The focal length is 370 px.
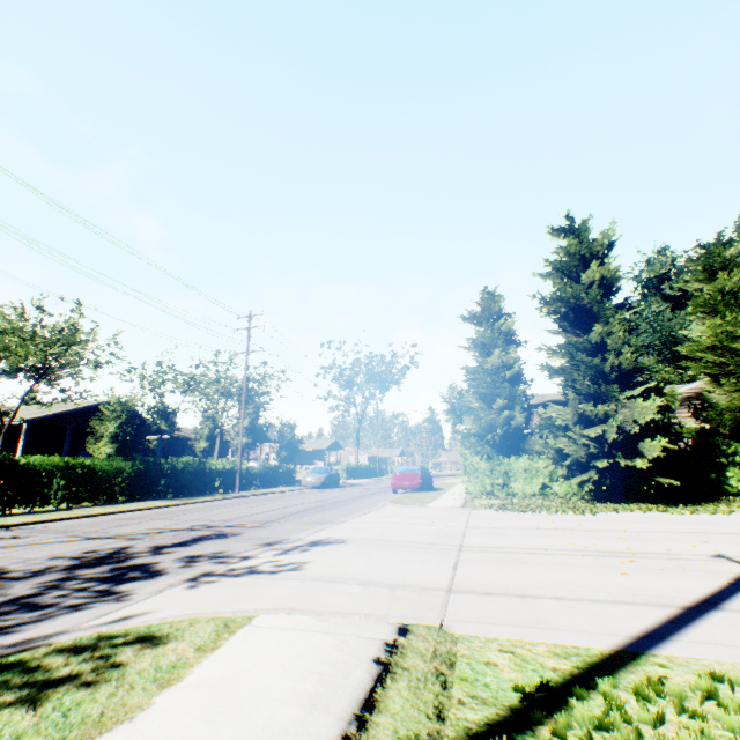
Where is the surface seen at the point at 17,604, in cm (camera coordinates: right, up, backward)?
(-397, -264, -417)

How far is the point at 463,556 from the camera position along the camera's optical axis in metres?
6.11

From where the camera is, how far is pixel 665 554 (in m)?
6.04

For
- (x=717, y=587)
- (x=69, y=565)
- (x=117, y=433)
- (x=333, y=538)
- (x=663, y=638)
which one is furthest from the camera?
(x=117, y=433)

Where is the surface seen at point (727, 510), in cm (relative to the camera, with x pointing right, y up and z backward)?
(1031, -405, -1066)

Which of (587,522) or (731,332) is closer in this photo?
(587,522)

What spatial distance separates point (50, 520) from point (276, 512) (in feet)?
22.2

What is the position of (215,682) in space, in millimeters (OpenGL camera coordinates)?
(-1006, -2039, -2412)

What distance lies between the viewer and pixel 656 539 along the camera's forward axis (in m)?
7.25

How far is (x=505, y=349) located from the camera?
21312mm

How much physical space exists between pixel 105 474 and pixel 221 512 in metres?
8.87

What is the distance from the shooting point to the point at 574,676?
8.52ft

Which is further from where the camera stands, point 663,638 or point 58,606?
point 58,606

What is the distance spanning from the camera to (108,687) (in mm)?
2377

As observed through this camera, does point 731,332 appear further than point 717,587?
Yes

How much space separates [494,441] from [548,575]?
1607 centimetres

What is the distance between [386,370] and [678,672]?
184 ft

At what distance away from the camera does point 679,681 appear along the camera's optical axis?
8.27 ft

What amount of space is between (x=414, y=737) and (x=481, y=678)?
0.91 metres

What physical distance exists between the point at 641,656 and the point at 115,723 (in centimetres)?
361

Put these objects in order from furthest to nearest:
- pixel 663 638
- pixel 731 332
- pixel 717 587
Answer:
pixel 731 332 > pixel 717 587 > pixel 663 638

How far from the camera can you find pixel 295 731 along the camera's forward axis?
1951mm

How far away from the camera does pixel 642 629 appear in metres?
3.32
